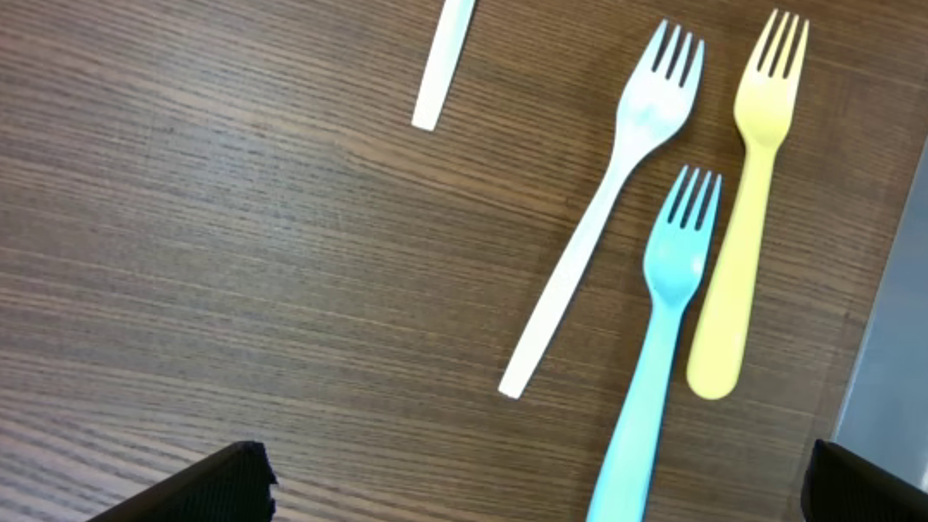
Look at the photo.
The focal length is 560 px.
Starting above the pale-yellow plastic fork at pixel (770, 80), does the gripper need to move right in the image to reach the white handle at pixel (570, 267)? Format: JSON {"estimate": "no"}
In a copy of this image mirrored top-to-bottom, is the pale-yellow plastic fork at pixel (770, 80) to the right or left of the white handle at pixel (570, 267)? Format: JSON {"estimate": "right"}
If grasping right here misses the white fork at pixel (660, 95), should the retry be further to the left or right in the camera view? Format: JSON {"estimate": "right"}
